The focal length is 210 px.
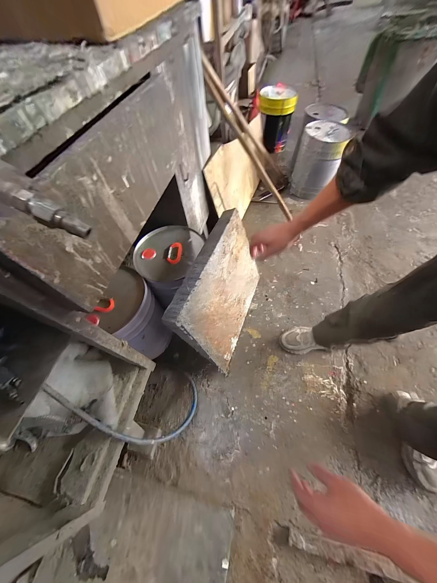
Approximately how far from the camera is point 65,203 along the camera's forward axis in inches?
10.64

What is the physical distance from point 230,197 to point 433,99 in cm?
95.8

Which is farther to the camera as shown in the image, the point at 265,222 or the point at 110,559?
the point at 265,222

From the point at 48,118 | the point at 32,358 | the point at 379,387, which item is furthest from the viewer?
the point at 379,387

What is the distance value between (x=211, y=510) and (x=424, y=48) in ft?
8.015

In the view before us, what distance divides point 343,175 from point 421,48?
1740mm

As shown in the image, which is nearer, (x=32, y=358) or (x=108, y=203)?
(x=108, y=203)

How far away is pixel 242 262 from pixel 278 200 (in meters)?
0.416

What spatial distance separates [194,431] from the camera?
0.734 metres

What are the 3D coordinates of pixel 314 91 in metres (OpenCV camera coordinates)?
(0.932, -1.937, 1.994)

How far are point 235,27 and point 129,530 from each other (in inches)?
79.52

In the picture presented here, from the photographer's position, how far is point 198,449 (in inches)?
27.79

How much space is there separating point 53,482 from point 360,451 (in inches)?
35.62

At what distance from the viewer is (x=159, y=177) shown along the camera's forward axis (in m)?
0.481

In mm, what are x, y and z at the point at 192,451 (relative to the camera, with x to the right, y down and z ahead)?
(-89, 549, 704)

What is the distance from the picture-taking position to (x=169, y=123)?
53.2cm

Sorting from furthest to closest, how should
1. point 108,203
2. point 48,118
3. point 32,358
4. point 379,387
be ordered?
point 379,387 > point 32,358 > point 108,203 > point 48,118

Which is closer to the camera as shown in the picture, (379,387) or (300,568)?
(300,568)

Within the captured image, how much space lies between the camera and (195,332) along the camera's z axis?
0.611 meters

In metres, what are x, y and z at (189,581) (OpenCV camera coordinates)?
(-0.074, 0.741, 0.524)

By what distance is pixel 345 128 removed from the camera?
1128 millimetres

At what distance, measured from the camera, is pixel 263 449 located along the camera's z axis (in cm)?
70.8

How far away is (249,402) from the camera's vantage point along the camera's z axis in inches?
30.69
